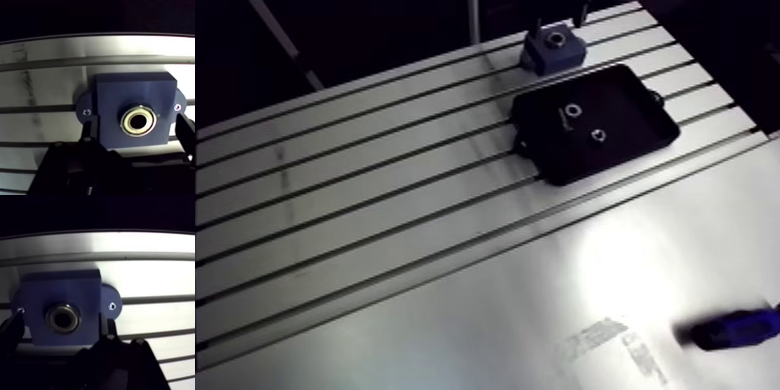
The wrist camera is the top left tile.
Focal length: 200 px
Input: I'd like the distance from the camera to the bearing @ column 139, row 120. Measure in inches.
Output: 7.3 inches
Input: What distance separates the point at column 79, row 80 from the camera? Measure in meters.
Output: 0.197 meters
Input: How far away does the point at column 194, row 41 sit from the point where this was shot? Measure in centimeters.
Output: 18.0 centimeters
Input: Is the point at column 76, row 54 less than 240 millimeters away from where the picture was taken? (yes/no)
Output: Yes
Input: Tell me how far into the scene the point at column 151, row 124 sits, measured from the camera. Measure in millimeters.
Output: 184 millimeters
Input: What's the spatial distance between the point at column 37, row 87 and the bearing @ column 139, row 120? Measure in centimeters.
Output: 10.7 centimeters
